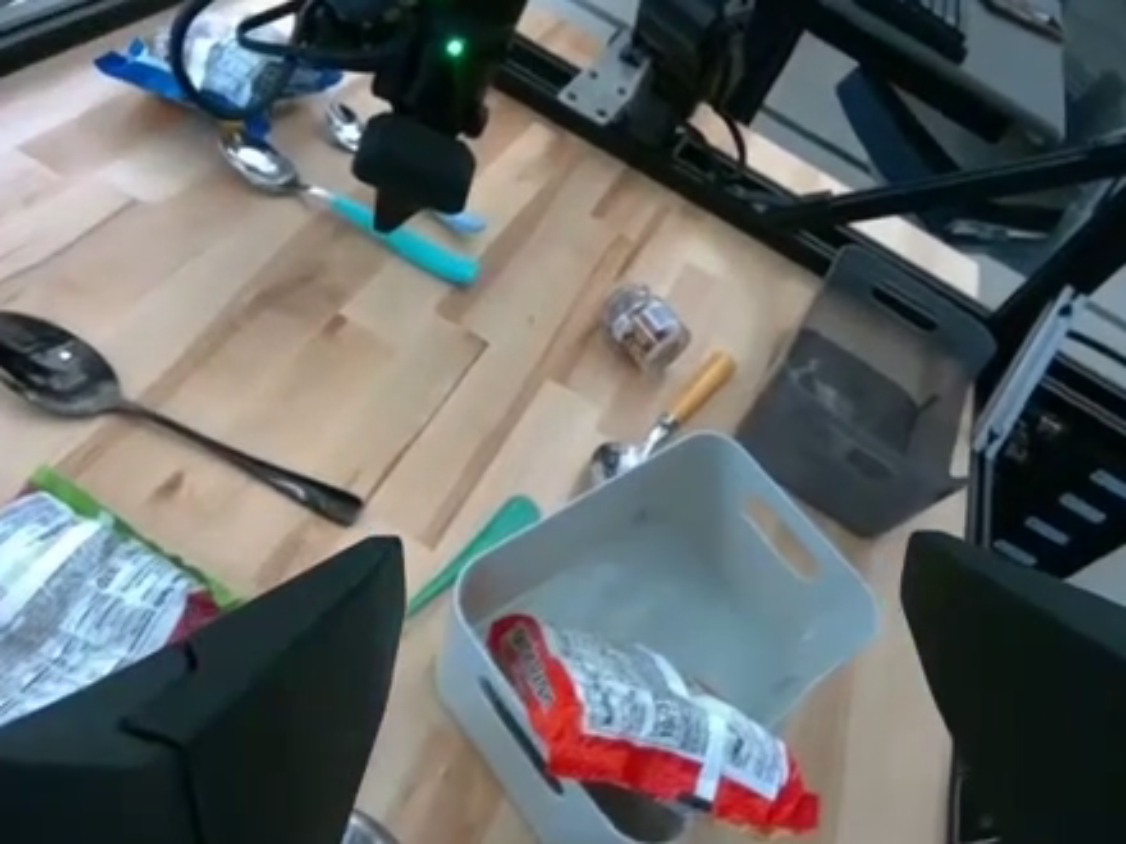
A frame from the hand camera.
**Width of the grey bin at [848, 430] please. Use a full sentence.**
For the grey bin at [848, 430], the width is 13.9 centimeters.

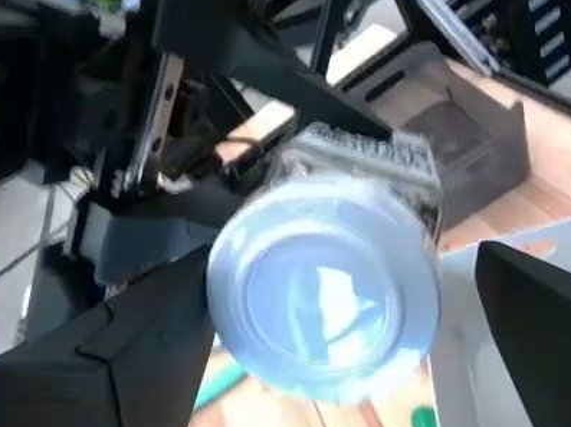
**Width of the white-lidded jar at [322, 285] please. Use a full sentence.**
For the white-lidded jar at [322, 285], the width is 4.4 centimeters.

